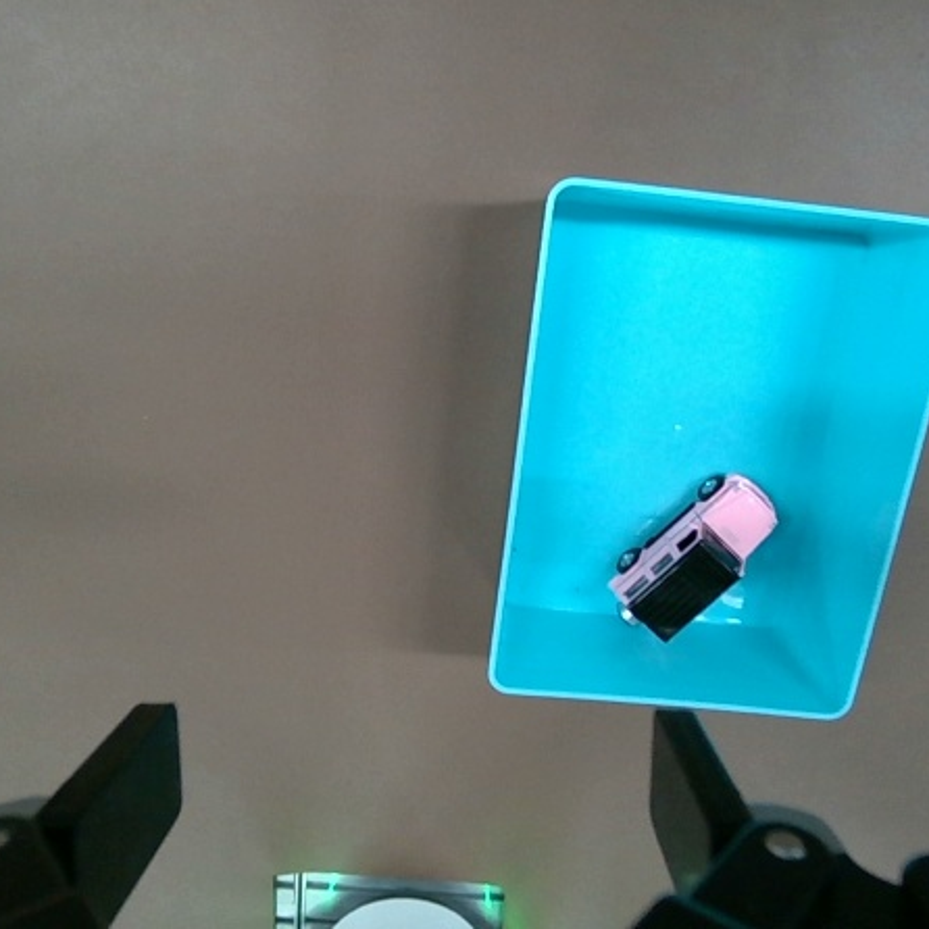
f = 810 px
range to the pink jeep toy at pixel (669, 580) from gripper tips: 40.4cm
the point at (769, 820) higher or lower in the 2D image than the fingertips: lower
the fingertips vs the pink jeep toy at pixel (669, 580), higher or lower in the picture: lower
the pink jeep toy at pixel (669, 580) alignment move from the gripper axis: 14.3cm right, 8.3cm down
